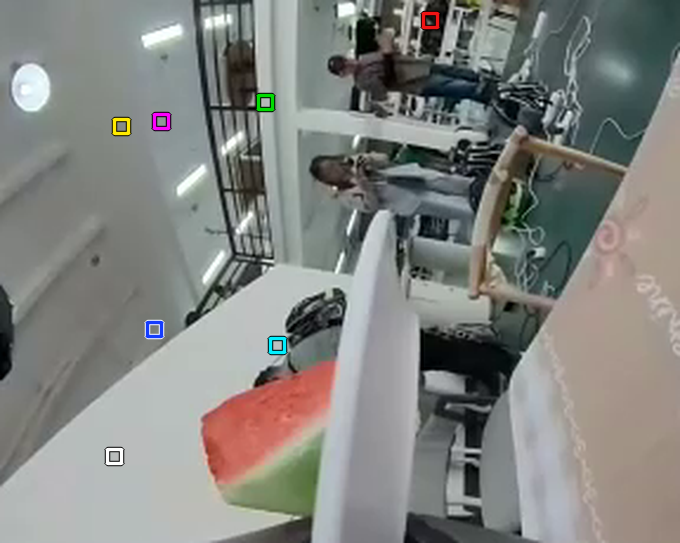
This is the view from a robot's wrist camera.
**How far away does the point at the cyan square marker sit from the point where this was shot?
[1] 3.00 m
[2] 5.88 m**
1

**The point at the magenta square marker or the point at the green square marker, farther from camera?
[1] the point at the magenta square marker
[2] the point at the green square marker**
1

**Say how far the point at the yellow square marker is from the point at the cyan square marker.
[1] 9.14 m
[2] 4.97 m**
2

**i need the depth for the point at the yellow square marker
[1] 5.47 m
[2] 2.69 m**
1

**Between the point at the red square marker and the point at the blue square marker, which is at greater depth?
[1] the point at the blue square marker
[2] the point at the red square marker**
1

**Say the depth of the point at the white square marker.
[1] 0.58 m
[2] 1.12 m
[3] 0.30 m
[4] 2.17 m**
4

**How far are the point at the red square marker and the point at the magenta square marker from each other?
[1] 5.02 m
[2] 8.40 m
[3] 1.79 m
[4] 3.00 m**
1

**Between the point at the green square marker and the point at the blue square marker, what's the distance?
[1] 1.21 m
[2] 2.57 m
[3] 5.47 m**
3

